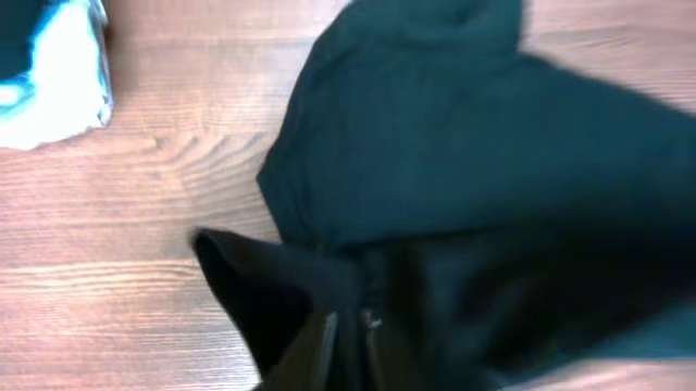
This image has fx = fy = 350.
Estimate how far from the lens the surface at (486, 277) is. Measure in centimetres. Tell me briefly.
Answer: Looking through the camera, the surface at (486, 277) is about 36.6 cm away.
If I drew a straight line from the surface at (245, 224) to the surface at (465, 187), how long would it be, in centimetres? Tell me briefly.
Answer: Taking depth into account, the surface at (245, 224) and the surface at (465, 187) are 23.1 cm apart.
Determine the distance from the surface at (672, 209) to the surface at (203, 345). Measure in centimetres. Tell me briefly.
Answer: Going straight from the surface at (672, 209) to the surface at (203, 345) covers 52.2 cm.
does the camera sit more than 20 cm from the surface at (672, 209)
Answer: Yes
